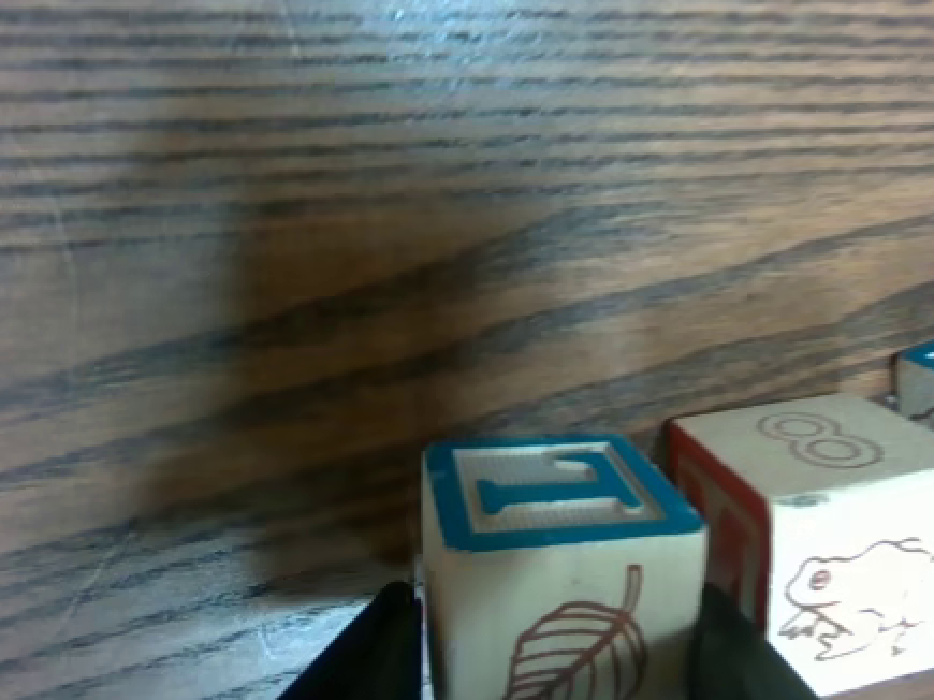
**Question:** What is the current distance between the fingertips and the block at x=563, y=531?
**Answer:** 26 millimetres

